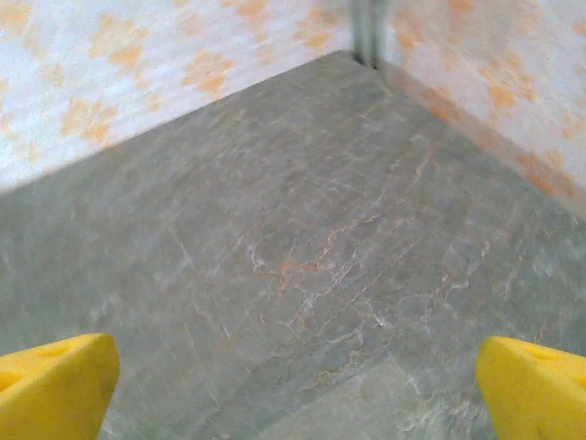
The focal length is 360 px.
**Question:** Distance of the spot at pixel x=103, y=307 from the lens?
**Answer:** 28.0cm

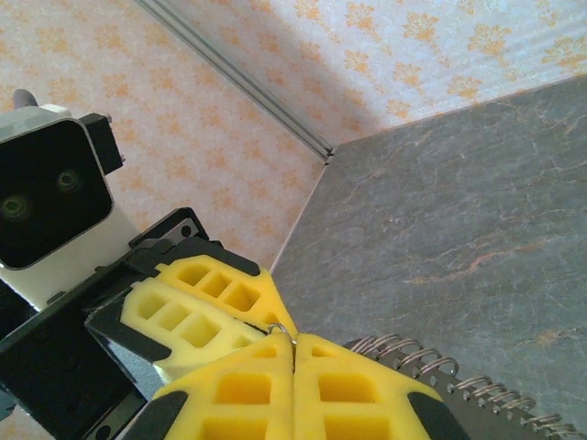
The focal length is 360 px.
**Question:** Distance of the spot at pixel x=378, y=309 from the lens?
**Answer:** 50.3cm

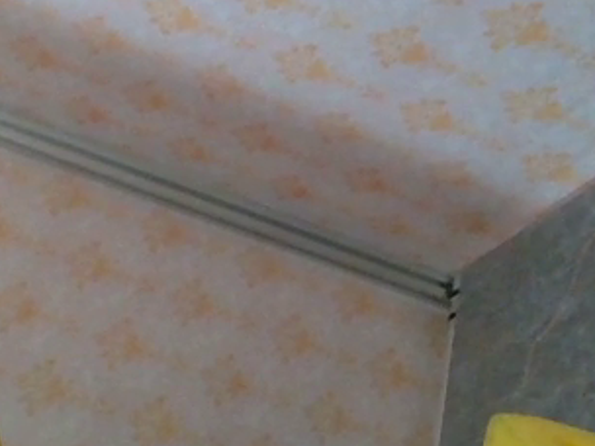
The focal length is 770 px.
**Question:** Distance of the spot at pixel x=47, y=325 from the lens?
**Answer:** 82.1cm

